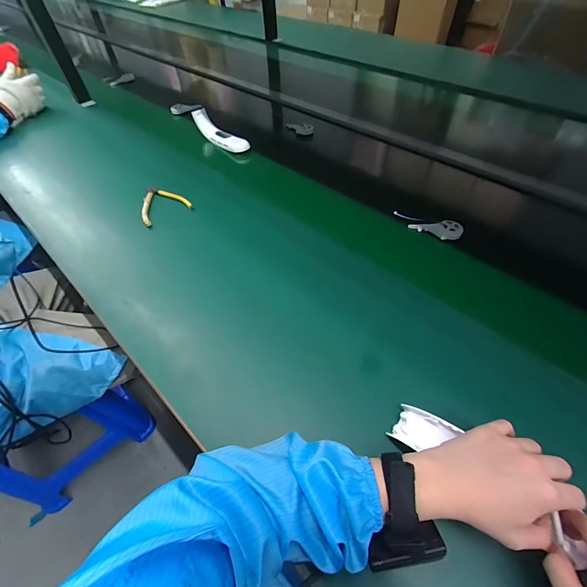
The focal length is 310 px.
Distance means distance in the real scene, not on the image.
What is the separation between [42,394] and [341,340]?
662 mm

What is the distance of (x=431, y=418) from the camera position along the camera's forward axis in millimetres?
345

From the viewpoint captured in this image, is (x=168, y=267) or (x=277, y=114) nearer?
(x=168, y=267)

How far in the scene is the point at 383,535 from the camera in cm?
28.0

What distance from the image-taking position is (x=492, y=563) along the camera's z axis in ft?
0.966

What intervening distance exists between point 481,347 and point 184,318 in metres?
0.576

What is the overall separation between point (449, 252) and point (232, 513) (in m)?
0.558

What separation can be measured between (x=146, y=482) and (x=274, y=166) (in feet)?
3.604

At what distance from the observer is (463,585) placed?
0.952ft

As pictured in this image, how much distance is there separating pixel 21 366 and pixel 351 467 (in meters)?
0.742

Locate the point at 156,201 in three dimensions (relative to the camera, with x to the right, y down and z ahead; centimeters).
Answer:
(-29.9, -20.0, 68.4)

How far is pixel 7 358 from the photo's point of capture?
2.184 feet

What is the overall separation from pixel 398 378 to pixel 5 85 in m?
1.403

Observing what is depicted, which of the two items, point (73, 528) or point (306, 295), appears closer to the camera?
point (306, 295)

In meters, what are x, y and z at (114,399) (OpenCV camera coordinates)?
(-0.560, 0.332, 0.978)

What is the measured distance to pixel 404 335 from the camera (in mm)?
578

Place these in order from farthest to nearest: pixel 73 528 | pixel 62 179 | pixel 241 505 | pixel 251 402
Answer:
pixel 73 528 → pixel 62 179 → pixel 251 402 → pixel 241 505

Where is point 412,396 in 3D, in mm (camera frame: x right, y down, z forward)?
(224, 194, 591)

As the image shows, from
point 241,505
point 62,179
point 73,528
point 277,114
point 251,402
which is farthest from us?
point 277,114

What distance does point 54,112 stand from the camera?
1074 millimetres

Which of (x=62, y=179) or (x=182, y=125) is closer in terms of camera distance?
(x=62, y=179)

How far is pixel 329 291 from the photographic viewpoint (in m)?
0.649

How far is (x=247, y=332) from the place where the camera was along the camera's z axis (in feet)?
2.362
